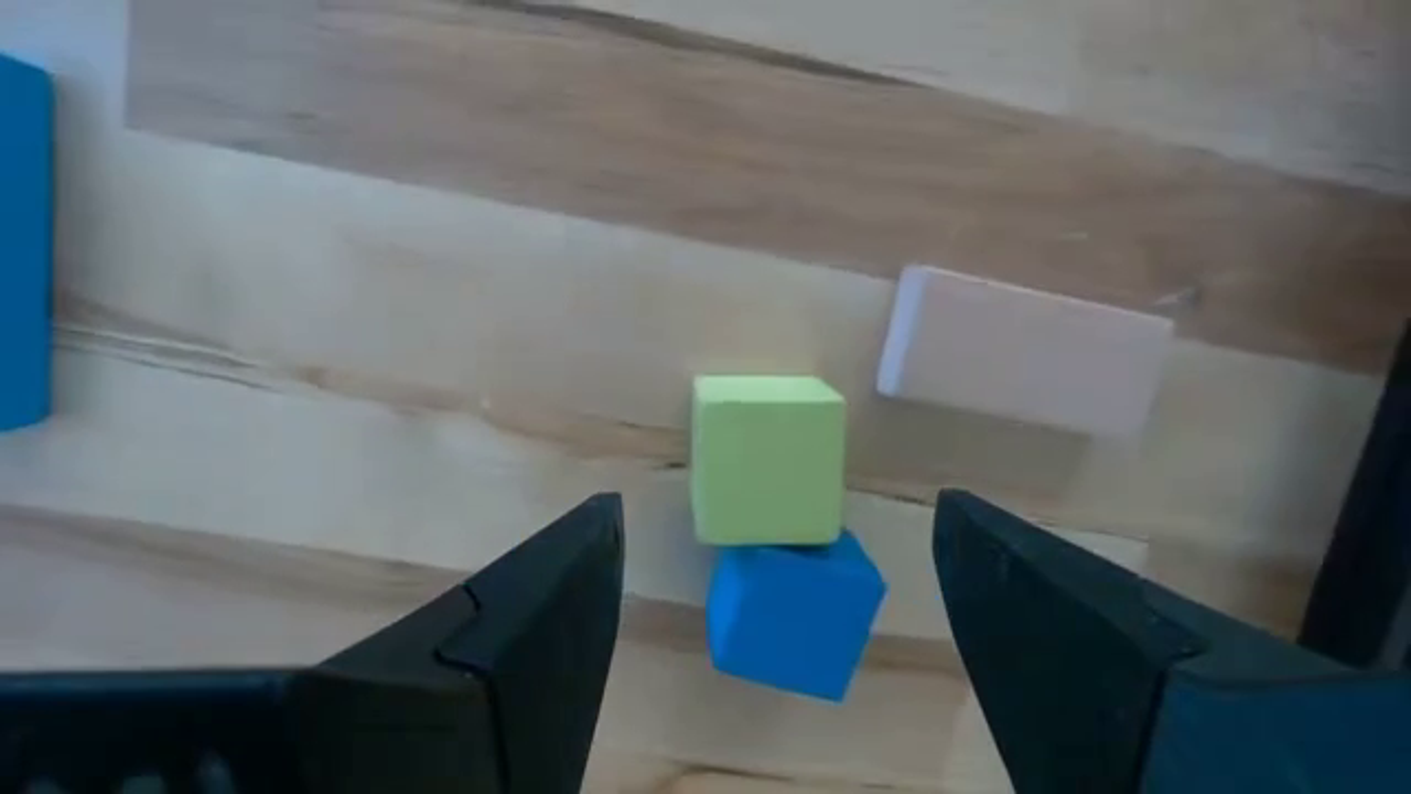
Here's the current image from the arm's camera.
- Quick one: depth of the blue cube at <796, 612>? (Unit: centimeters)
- 14.7 centimeters.
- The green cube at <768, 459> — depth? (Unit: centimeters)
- 14.2 centimeters.
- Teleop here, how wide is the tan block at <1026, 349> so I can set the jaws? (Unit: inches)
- 1.1 inches.
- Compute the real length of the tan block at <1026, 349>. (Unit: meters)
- 0.063 meters.
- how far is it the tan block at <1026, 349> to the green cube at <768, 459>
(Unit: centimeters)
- 6.6 centimeters.
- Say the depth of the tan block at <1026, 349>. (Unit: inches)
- 6.3 inches.
